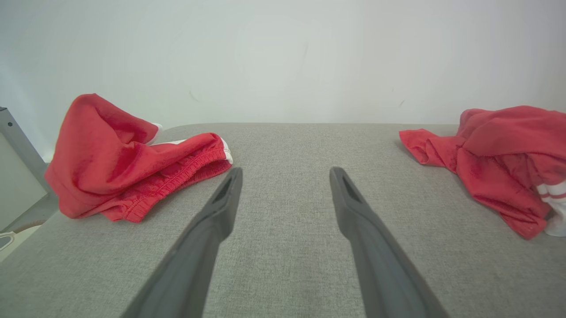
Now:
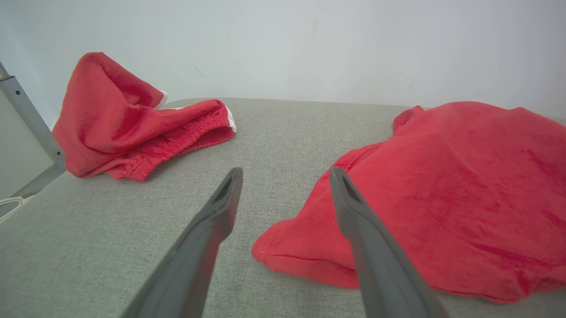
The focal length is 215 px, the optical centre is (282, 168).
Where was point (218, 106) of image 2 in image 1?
[214, 139]
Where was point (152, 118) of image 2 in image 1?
[147, 156]
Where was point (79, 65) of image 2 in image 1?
[72, 108]
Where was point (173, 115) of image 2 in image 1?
[169, 152]
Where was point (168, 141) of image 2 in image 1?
[164, 178]
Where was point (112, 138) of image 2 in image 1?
[107, 181]
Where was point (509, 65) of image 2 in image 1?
[495, 78]
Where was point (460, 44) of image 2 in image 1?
[446, 61]
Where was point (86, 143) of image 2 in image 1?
[79, 186]
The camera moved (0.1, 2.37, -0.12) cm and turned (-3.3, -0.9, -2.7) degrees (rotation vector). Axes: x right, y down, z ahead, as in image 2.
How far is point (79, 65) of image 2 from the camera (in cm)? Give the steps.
In image 1: (72, 108)
Lens distortion: too large to triangulate
Depth ≈ 22.2 cm
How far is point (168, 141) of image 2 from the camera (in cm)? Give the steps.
In image 1: (164, 178)
Lens distortion: small
Corrected for the turn = (164, 178) rotated by (3.3, 0.9, 2.7) degrees = (168, 160)
Shift in y = 160 − 141 = 19 px
Pixels from centre = 160 − 168 = -8 px
Depth = (focal length × move down − pixels from centre × move ahead) ÷ shift = (215 × 2.37 − (-8) × (-0.12)) ÷ 19 = (509.55 − 0.96) ÷ 19 = 508.59 ÷ 19 = 26.8 cm
